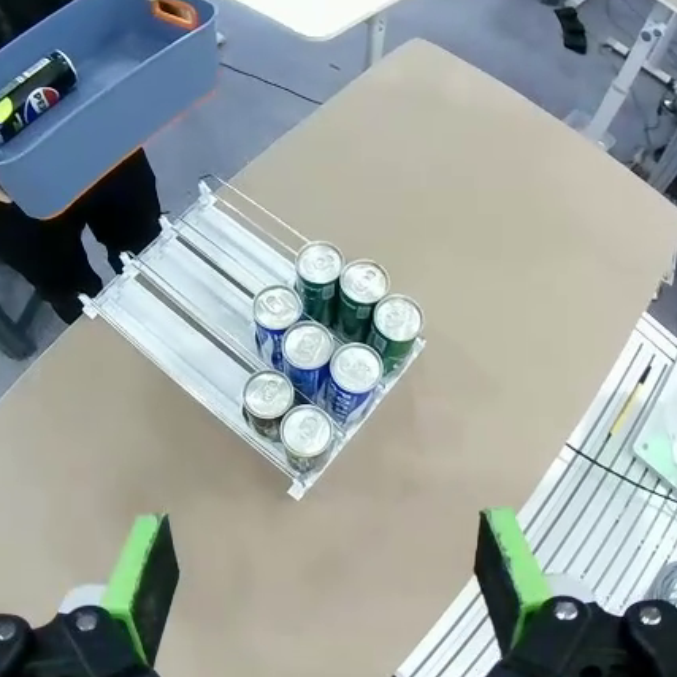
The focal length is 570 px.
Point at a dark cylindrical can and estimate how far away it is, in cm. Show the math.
Location: (319, 260)
Opposite edges: (297, 279), (336, 285)
Size in the image = sqrt((336 - 297)**2 + (285 - 279)**2) = 39 px
Actual size ~ 4.2 cm
Distance from the camera = focal length * actual size / size in the image = 570 * 4.2 / 39 = 61.4 cm
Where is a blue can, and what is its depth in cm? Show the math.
Location: (354, 368)
Opposite edges: (328, 372), (371, 394)
Size in the image = sqrt((371 - 328)**2 + (394 - 372)**2) = 48 px
Actual size ~ 4.6 cm
Distance from the camera = focal length * actual size / size in the image = 570 * 4.6 / 48 = 54.6 cm
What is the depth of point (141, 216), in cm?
112.9
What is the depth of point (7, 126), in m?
0.512
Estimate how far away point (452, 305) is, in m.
0.745
